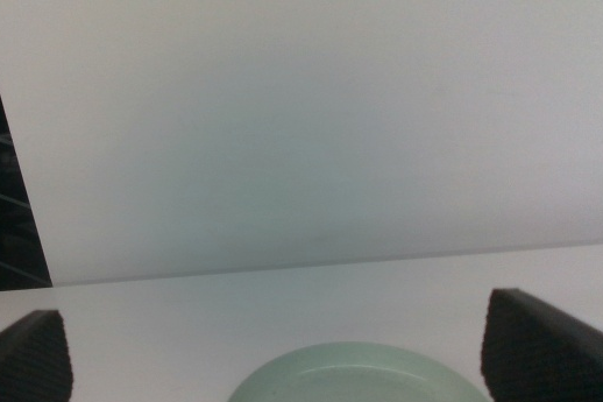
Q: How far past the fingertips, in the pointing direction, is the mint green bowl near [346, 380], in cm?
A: Something like 22.9 centimetres.
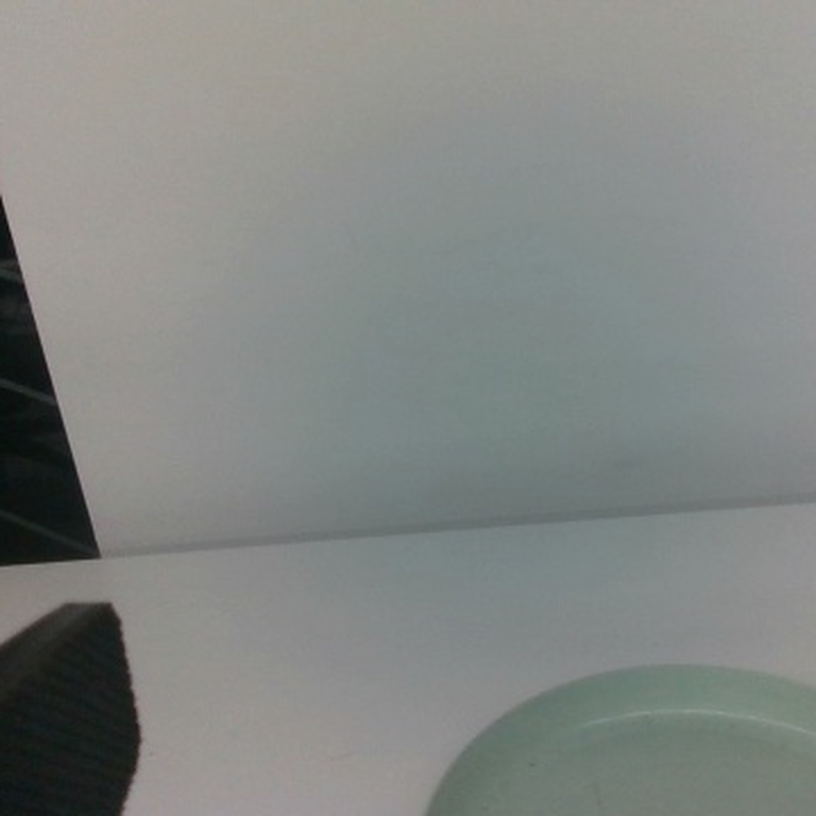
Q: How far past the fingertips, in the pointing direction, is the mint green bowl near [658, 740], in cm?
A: Something like 22.9 centimetres.
